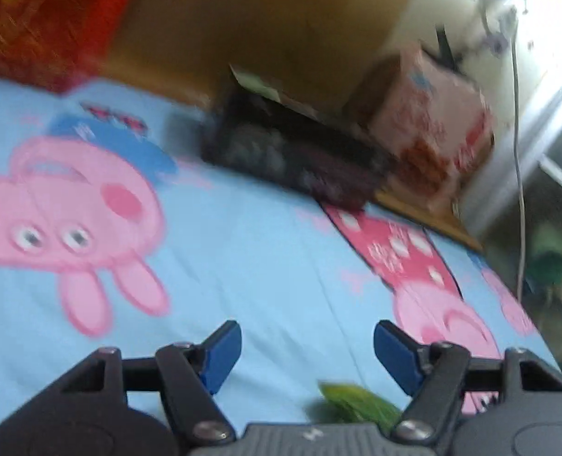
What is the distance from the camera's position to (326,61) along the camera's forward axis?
1.558 ft

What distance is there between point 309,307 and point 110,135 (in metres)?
0.23

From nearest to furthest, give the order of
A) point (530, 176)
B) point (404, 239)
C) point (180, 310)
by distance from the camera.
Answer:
point (180, 310)
point (404, 239)
point (530, 176)

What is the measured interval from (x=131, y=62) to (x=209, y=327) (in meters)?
0.41

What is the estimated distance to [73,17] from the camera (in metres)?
0.25

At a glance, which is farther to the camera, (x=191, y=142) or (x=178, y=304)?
(x=191, y=142)

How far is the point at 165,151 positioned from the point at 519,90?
74.0 cm

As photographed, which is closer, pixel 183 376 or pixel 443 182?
pixel 183 376

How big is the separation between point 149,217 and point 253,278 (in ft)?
0.27

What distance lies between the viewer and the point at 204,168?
1.044 feet

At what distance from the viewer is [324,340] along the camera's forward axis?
0.701ft

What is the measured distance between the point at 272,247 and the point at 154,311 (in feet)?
0.39

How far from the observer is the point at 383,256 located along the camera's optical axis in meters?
0.35

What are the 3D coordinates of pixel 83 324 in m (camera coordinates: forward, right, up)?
(0.139, -0.095, -0.044)

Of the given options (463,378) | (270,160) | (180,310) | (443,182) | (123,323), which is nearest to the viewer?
(463,378)

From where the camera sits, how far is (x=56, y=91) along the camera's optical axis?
11.53 inches

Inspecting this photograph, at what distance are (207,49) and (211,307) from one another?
387mm

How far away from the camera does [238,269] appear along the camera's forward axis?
0.750 feet

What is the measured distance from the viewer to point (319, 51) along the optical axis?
0.46m

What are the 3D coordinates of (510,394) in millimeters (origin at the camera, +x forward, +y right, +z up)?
(57, 50, -37)

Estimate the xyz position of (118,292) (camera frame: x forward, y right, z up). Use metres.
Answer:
(0.165, -0.086, -0.033)

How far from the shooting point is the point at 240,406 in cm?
14.9

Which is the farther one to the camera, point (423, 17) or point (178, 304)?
point (423, 17)
